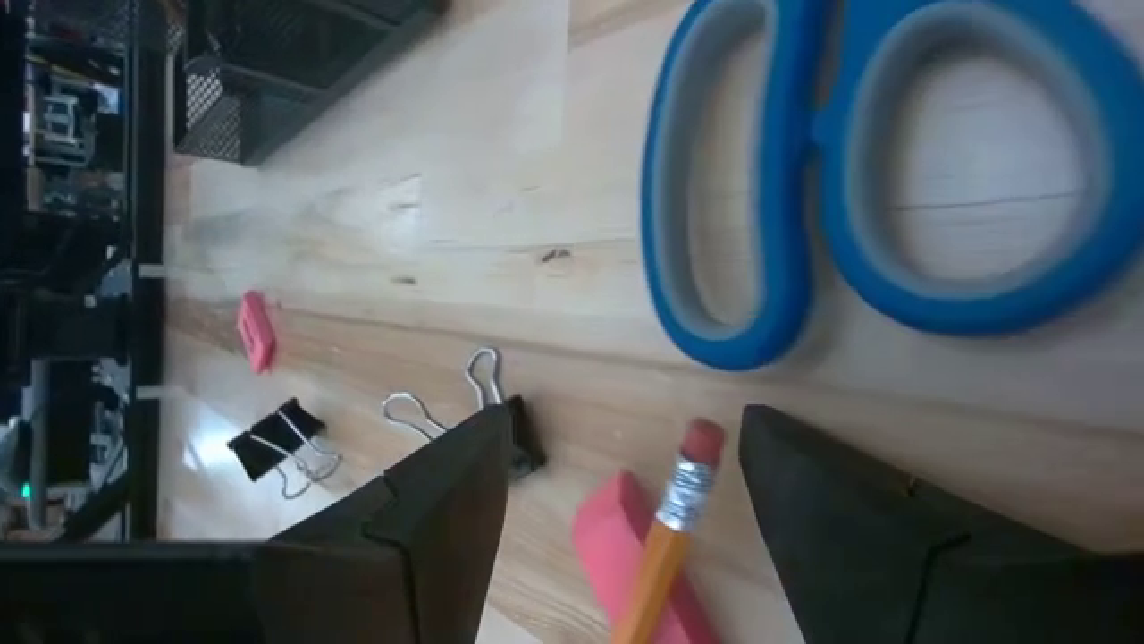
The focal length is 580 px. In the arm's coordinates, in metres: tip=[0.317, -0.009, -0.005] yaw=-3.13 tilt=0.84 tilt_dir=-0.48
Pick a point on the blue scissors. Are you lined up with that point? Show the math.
Blue scissors: at (1043, 34)
Where the gripper would land if lowered straight down: (682, 413)
Gap right in the image ~ 0.061 m
Gap up in the image ~ 0.055 m
Image right, in the arm's axes = (cos(yaw), sin(yaw)) = (cos(-3.13), sin(-3.13)) = (-1.000, -0.012)
Image up, in the arm's axes = (-sin(yaw), cos(yaw)) = (0.012, -1.000)
Move = gap right * image right + gap up * image up = 0.061 * (-1.000, -0.012) + 0.055 * (0.012, -1.000) = (-0.060, -0.056) m
New position = tip + move = (0.317, -0.009) + (-0.060, -0.056) = (0.257, -0.065) m
Distance to move = sqrt((-0.060)**2 + (-0.056)**2) = 0.082 m
Lined up (within 0.02 m)? 0.082 >= 0.02, so no
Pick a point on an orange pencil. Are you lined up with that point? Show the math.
Orange pencil: at (698, 464)
Where the gripper would land if lowered straight down: (682, 413)
Gap right in the image ~ 0.014 m
Gap up in the image ~ -0.005 m
Image right, in the arm's axes = (cos(yaw), sin(yaw)) = (cos(-3.13), sin(-3.13)) = (-1.000, -0.012)
Image up, in the arm's axes = (-sin(yaw), cos(yaw)) = (0.012, -1.000)
Move = gap right * image right + gap up * image up = 0.014 * (-1.000, -0.012) + (-0.005) * (0.012, -1.000) = (-0.014, 0.005) m
New position = tip + move = (0.317, -0.009) + (-0.014, 0.005) = (0.303, -0.004) m
Distance to move = sqrt((-0.014)**2 + 0.005**2) = 0.015 m
Lined up (within 0.02 m)? 0.015 < 0.02, so yes
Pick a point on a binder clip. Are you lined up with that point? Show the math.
Binder clip: at (269, 444)
Where the gripper would land if lowered straight down: (682, 413)
Gap right in the image ~ -0.188 m
Gap up in the image ~ -0.031 m
Image right, in the arm's axes = (cos(yaw), sin(yaw)) = (cos(-3.13), sin(-3.13)) = (-1.000, -0.012)
Image up, in the arm's axes = (-sin(yaw), cos(yaw)) = (0.012, -1.000)
Move = gap right * image right + gap up * image up = -0.188 * (-1.000, -0.012) + (-0.031) * (0.012, -1.000) = (0.188, 0.033) m
New position = tip + move = (0.317, -0.009) + (0.188, 0.033) = (0.505, 0.024) m
Distance to move = sqrt(0.188**2 + 0.033**2) = 0.191 m
Lined up (within 0.02 m)? 0.191 >= 0.02, so no
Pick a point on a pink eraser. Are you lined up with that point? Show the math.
Pink eraser: at (256, 330)
Where the gripper would land if lowered straight down: (682, 413)
Gap right in the image ~ -0.264 m
Gap up in the image ~ 0.016 m
Image right, in the arm's axes = (cos(yaw), sin(yaw)) = (cos(-3.13), sin(-3.13)) = (-1.000, -0.012)
Image up, in the arm's axes = (-sin(yaw), cos(yaw)) = (0.012, -1.000)
Move = gap right * image right + gap up * image up = -0.264 * (-1.000, -0.012) + 0.016 * (0.012, -1.000) = (0.264, -0.013) m
New position = tip + move = (0.317, -0.009) + (0.264, -0.013) = (0.581, -0.022) m
Distance to move = sqrt(0.264**2 + (-0.013)**2) = 0.264 m
Lined up (within 0.02 m)? 0.264 >= 0.02, so no
